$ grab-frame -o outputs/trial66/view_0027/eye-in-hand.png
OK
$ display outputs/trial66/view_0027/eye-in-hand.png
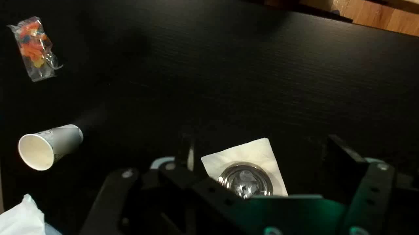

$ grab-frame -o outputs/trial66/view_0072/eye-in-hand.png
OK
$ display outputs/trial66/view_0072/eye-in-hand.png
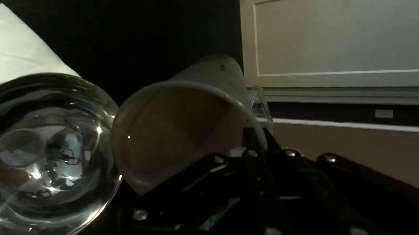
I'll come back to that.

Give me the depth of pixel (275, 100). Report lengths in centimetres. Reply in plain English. The range from the camera to pixel (275, 100) is 205.5 cm.
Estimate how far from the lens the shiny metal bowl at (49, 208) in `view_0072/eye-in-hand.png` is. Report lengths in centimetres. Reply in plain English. The shiny metal bowl at (49, 208) in `view_0072/eye-in-hand.png` has a depth from the camera of 18.0 cm.
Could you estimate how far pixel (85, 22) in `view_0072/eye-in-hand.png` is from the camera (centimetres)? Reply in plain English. The distance from the camera to pixel (85, 22) in `view_0072/eye-in-hand.png` is 23.7 cm.
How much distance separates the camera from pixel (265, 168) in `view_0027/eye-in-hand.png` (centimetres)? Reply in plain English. From the look of it, pixel (265, 168) in `view_0027/eye-in-hand.png` is 55.4 cm from the camera.
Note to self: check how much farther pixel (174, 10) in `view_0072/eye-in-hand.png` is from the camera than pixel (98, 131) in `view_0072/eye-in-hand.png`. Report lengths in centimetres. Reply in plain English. Taking pixel (98, 131) in `view_0072/eye-in-hand.png` as the reference, pixel (174, 10) in `view_0072/eye-in-hand.png` is farther away by 15.3 cm.
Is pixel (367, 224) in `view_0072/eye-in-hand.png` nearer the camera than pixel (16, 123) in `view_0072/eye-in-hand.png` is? Yes
